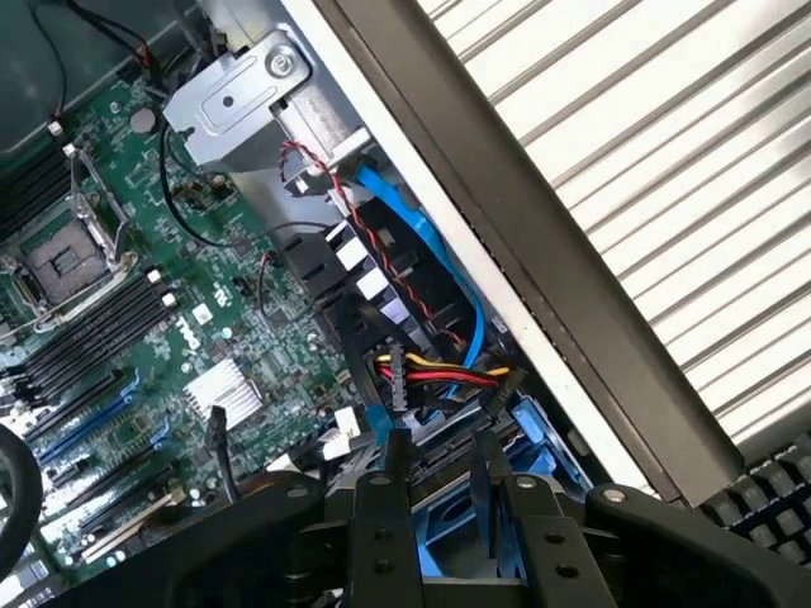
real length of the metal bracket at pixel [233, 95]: 7.7 centimetres.
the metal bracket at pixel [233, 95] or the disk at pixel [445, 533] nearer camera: The disk.
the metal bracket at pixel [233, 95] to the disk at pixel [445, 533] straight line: 26.4 centimetres.
